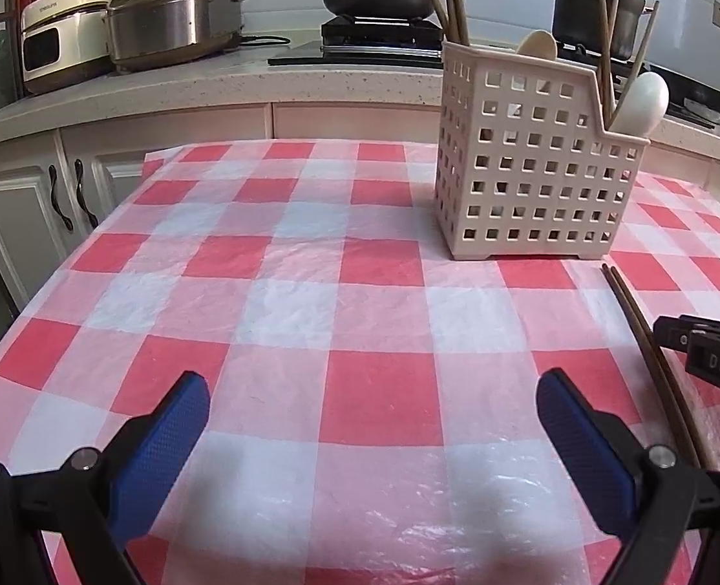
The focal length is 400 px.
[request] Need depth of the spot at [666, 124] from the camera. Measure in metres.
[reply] Approximately 0.425 metres.
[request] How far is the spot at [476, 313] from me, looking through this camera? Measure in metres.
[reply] Approximately 0.239 metres.
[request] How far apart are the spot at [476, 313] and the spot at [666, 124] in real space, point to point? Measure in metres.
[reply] Approximately 0.499 metres.
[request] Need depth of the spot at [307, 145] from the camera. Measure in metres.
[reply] Approximately 0.484 metres.
